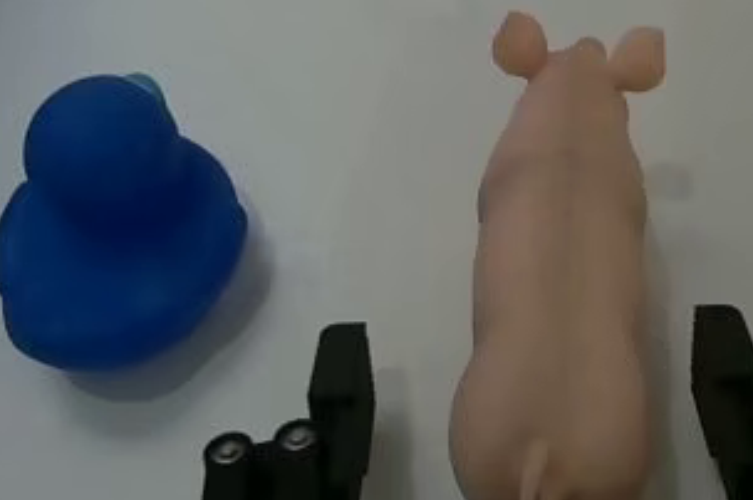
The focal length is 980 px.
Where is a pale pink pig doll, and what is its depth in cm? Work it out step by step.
Location: (548, 439)
Opposite edges: (476, 264), (643, 283)
Size in pixels = sqrt((643 - 476)**2 + (283 - 264)**2) = 168 px
Physical size ~ 2.7 cm
Depth = focal length * physical size / size in pixels = 980 * 2.7 / 168 = 15.8 cm
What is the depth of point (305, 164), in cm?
21.1
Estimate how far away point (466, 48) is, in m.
0.229
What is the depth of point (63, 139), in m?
0.161
